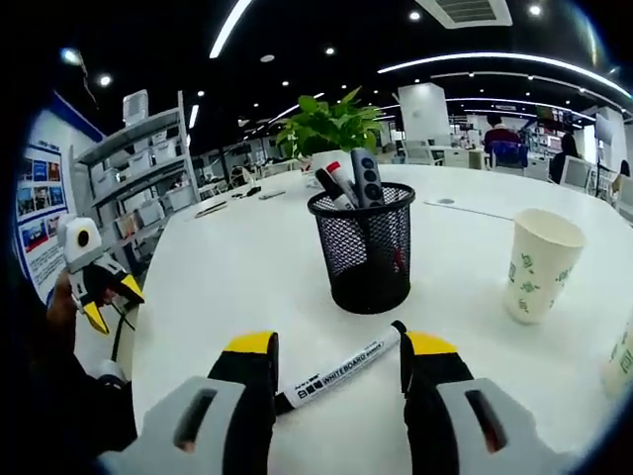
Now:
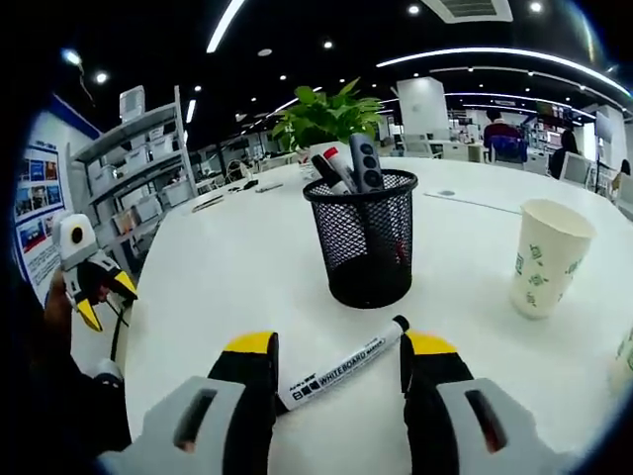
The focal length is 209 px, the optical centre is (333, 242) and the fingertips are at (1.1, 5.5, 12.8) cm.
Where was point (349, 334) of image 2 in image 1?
[349, 337]
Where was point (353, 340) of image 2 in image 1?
[353, 343]
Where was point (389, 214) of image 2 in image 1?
[388, 226]
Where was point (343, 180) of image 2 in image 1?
[345, 193]
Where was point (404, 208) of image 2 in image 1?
[402, 220]
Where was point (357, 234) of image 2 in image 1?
[358, 245]
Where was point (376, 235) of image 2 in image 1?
[376, 246]
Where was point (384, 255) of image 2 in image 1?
[383, 264]
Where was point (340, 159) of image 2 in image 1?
[342, 173]
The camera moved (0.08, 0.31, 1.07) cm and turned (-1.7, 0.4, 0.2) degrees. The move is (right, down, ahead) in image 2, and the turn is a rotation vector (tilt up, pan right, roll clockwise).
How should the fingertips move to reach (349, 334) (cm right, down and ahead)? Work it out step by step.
Match in image 1: (349, 337)
Lens distortion: small
With the camera's turn undone = (349, 337) rotated by (1.7, -0.4, -0.2) degrees = (348, 330)
Disparity in y = 330 - 334 = -4 px, too small to triangulate
Depth ≈ 14.7 cm
Right of the camera ≈ 1.2 cm
Down from the camera ≈ 7.0 cm
From the fingertips = (right, down, depth) - fingertips = (1.2, 7.0, 14.7) - (1.1, 5.5, 12.8) = (0.1, 1.5, 1.9) cm
Would closing now pinch that exact spot? no
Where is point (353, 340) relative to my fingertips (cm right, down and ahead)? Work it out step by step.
Match in image 1: (353, 343)
Lens distortion: small
With the camera's turn undone = (353, 343) rotated by (1.7, -0.4, -0.2) degrees = (352, 335)
Disparity in y = 335 - 340 = -5 px, too small to triangulate
Depth ≈ 14.2 cm
Right of the camera ≈ 1.5 cm
Down from the camera ≈ 7.3 cm
From the fingertips = (right, down, depth) - fingertips = (1.5, 7.3, 14.2) - (1.1, 5.5, 12.8) = (0.4, 1.8, 1.4) cm
Would closing now pinch that exact spot? maybe
